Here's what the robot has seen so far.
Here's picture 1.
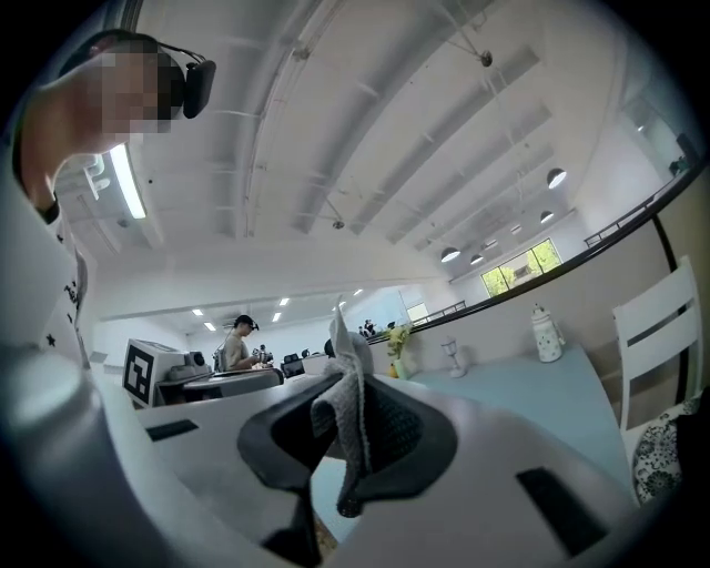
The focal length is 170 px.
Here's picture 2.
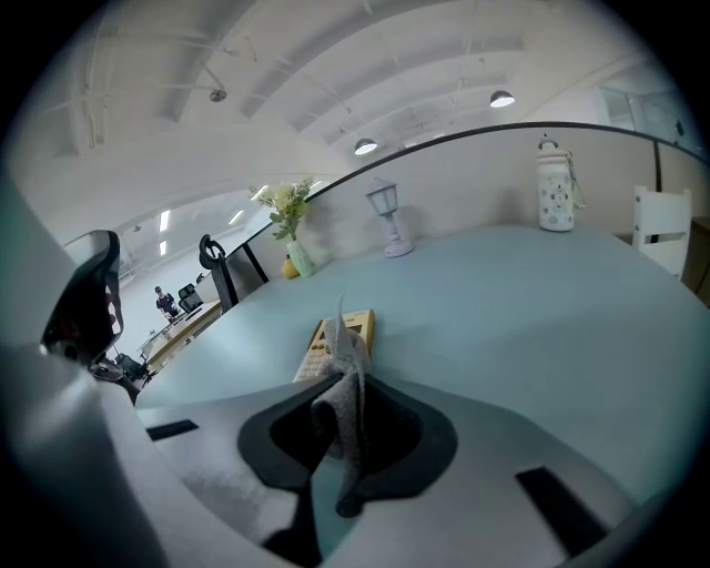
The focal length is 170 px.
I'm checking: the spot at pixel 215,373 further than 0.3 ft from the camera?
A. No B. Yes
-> B.
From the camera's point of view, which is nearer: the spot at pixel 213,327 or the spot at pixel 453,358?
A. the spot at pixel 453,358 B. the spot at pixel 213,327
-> A.
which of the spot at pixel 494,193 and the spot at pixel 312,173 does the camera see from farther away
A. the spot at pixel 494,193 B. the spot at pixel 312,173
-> B.
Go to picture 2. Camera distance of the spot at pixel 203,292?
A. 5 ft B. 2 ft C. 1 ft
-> A.
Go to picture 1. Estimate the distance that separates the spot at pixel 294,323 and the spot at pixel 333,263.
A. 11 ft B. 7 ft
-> A.
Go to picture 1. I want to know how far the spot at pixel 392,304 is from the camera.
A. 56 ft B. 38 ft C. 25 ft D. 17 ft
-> D.
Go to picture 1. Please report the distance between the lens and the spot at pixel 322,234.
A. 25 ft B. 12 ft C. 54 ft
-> B.
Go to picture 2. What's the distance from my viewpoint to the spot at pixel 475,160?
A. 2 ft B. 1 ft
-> B.
